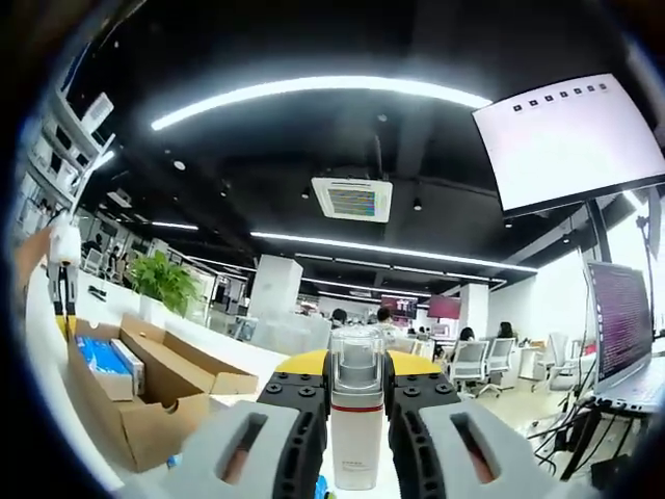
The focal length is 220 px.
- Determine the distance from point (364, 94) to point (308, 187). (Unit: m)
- 1.62m
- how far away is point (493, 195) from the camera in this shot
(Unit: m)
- 2.52m
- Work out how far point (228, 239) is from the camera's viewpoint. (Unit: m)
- 4.83m
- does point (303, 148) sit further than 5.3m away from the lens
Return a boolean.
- false
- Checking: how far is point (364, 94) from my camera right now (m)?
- 1.65m
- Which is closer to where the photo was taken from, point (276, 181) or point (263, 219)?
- point (276, 181)
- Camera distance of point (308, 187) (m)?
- 2.99m
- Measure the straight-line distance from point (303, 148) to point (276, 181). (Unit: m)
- 0.80m
